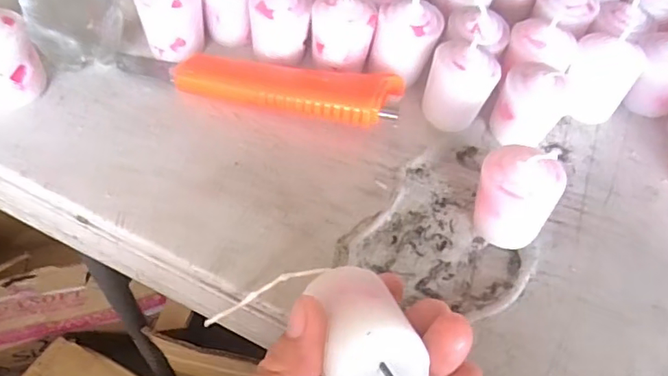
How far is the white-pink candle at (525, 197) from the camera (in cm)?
27.0
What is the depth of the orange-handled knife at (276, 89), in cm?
32.6
